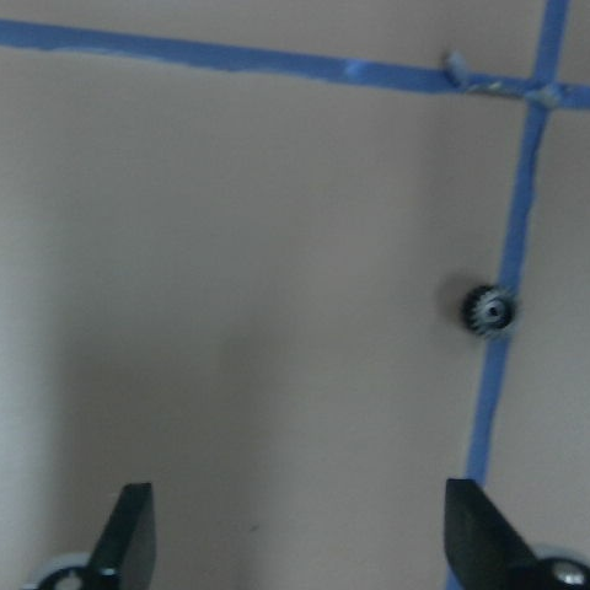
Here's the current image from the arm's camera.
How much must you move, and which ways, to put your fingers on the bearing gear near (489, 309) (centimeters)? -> The move is 8.9 centimeters right, 4.2 centimeters up and 9.1 centimeters forward.
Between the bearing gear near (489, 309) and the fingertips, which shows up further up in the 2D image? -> The bearing gear near (489, 309) is further up in the 2D image.
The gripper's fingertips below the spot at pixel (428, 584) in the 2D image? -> No.
